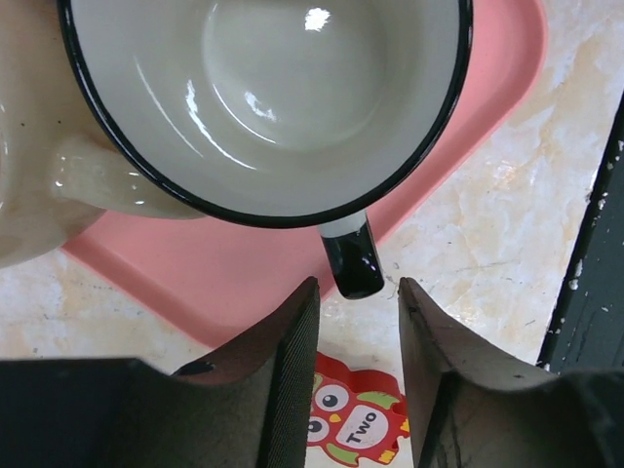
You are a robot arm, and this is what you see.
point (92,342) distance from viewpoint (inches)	9.3
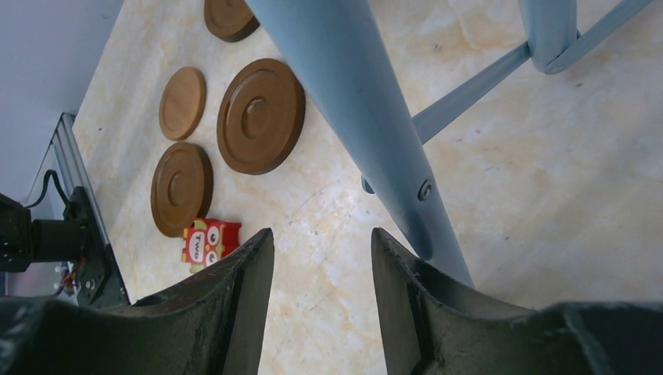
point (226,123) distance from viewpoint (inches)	13.4
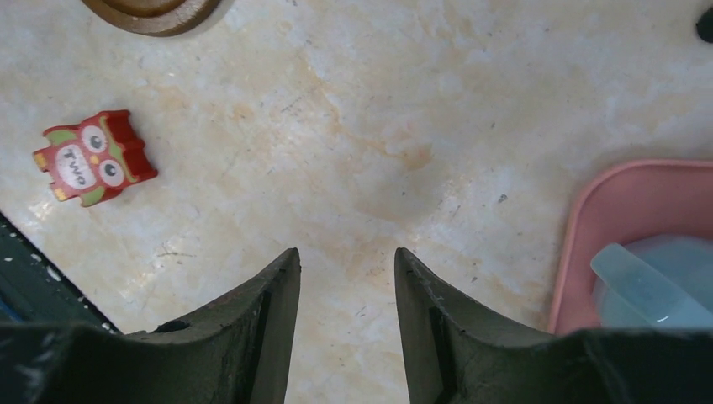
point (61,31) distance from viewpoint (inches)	9.1
